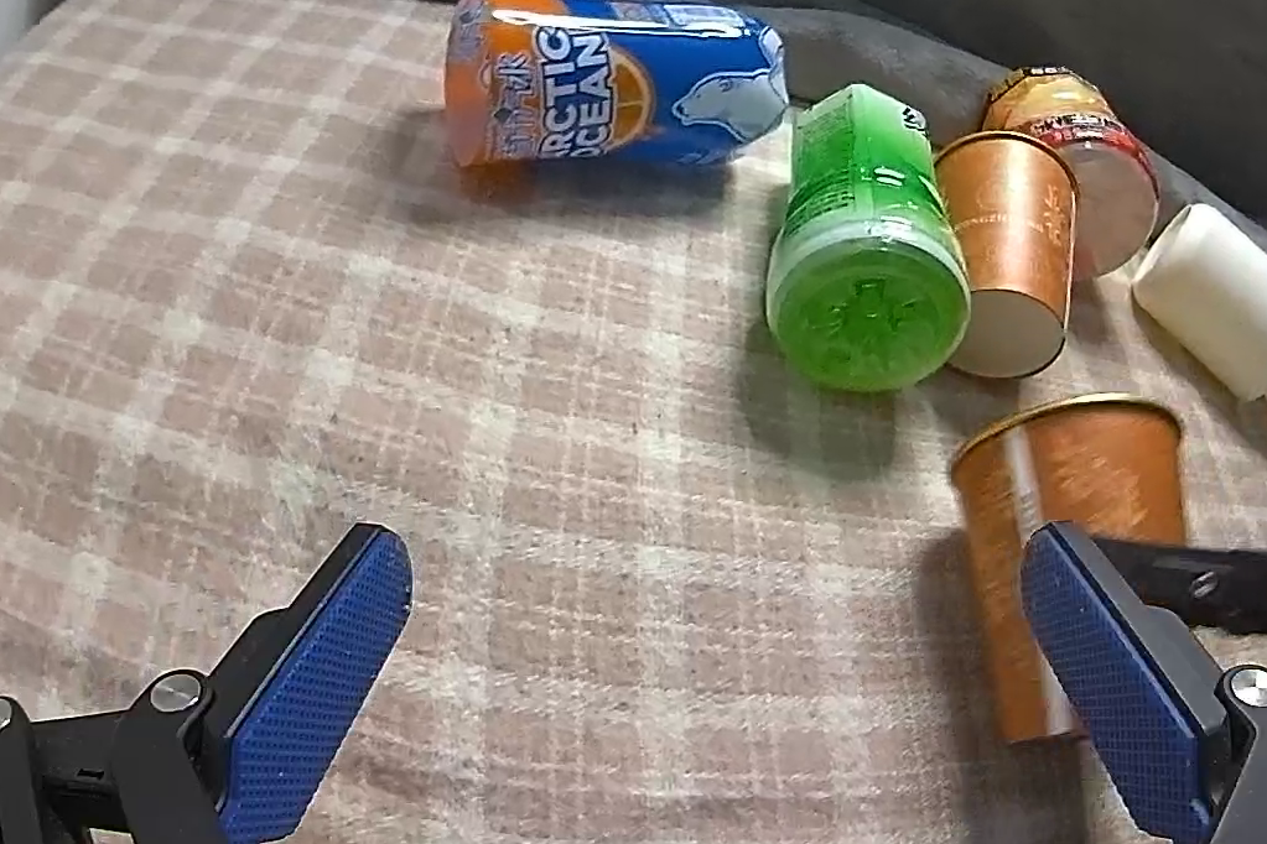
Which of the green bottle at (867, 275) or the white cup at (1204, 280) could the wrist camera touch with a shorter straight move? The green bottle.
Which way would a fan aimed from the white cup at (1204, 280) at the blue-orange can-shaped cup at (544, 79) push the air, right or left as seen by the camera? Left.
If the photo is rotated 90 degrees clockwise, which ends up farther left: the blue-orange can-shaped cup at (544, 79) or the green bottle at (867, 275)? The green bottle.
Would a leftward swipe starting at the blue-orange can-shaped cup at (544, 79), as seen by the camera, head toward the orange paper cup at (1012, 197)? No.
From the camera's view, which side of the white cup at (1204, 280) should I push, left or right, to slide it away from the green bottle at (867, 275)? Left.
